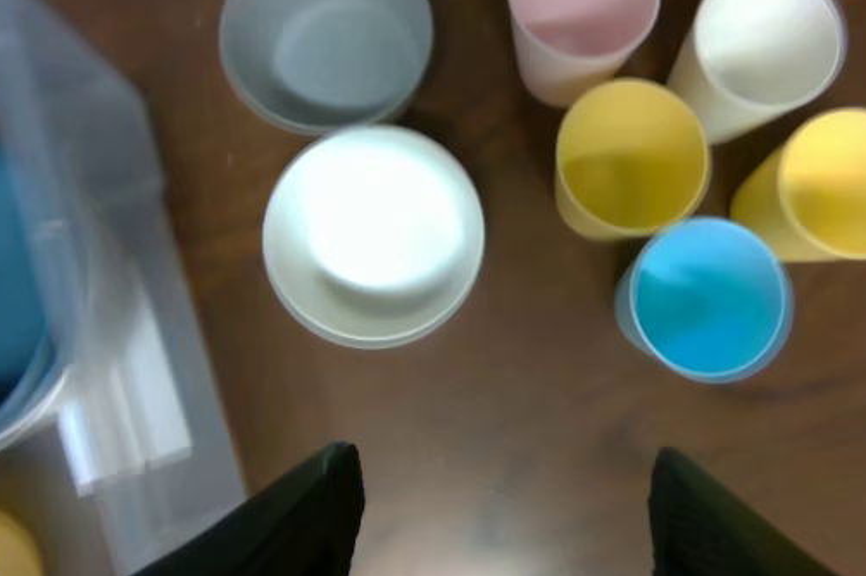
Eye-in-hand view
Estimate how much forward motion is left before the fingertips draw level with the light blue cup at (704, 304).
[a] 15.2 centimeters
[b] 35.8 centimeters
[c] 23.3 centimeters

c

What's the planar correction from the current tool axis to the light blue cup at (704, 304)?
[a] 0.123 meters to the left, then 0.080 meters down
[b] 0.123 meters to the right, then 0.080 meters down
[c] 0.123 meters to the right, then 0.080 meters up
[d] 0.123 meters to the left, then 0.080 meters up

b

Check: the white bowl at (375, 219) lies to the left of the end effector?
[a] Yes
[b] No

a

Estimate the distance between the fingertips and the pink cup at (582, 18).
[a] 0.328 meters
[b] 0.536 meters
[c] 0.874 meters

a

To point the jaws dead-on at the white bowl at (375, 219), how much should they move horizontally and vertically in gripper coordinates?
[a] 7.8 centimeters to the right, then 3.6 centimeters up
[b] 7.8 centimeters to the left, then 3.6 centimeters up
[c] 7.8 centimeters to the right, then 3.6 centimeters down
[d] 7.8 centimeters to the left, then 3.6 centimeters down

d

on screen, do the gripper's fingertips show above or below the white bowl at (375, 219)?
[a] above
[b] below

b

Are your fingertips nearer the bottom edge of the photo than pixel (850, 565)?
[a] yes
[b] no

b

